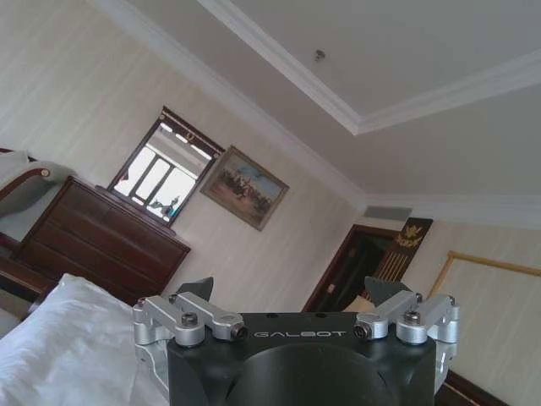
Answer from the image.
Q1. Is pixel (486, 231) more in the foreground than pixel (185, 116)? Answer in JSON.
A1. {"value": true}

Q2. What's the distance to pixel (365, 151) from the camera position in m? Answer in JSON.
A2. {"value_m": 3.13}

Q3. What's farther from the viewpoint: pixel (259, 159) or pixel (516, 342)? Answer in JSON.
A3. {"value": "pixel (259, 159)"}

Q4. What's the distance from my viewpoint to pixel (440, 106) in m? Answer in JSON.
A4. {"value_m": 2.07}

